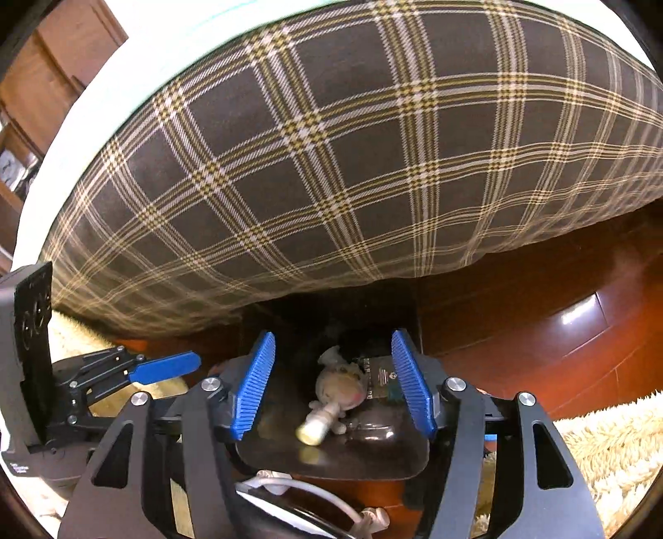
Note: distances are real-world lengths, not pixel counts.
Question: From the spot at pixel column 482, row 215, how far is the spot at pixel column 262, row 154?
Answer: 101 millimeters

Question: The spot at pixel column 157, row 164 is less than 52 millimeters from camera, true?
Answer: No

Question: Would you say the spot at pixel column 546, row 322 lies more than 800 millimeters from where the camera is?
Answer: No

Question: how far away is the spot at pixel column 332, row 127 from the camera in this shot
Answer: 68 millimeters

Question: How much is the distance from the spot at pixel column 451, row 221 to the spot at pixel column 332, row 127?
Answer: 71 millimeters

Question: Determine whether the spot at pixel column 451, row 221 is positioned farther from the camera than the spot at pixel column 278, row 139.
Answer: Yes

